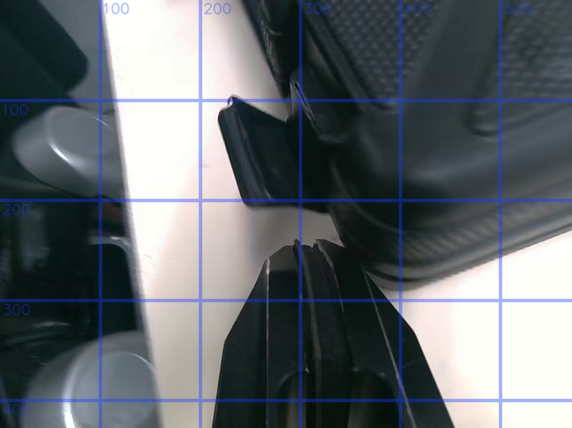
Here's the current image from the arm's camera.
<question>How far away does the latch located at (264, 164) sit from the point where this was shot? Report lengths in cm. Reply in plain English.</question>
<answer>Along the camera's viewing axis, the latch located at (264, 164) is 8.3 centimetres out.</answer>
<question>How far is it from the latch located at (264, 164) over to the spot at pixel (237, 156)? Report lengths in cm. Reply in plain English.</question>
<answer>Going straight from the latch located at (264, 164) to the spot at pixel (237, 156) covers 0.7 centimetres.</answer>
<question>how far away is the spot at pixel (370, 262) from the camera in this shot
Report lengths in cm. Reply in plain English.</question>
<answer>In camera coordinates, the spot at pixel (370, 262) has a depth of 7.9 centimetres.</answer>
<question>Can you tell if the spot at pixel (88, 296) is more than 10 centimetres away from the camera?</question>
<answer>Yep</answer>
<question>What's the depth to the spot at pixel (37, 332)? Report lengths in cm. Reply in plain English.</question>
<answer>Seen from the camera, the spot at pixel (37, 332) lies at a depth of 25.5 centimetres.</answer>
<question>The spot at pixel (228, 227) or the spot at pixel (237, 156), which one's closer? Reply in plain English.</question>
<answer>Checking the spot at pixel (237, 156) against the spot at pixel (228, 227), the one with less depth is the spot at pixel (237, 156).</answer>
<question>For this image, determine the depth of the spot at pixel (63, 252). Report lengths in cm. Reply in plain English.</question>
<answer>From where the picture was taken, the spot at pixel (63, 252) is about 29.4 centimetres away.</answer>
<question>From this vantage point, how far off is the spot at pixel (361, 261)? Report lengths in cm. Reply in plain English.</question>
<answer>From the lens, the spot at pixel (361, 261) is about 7.9 centimetres away.</answer>
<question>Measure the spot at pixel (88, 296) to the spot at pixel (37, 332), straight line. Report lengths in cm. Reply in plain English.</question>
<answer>The distance separating the spot at pixel (88, 296) and the spot at pixel (37, 332) is roughly 4.9 centimetres.</answer>
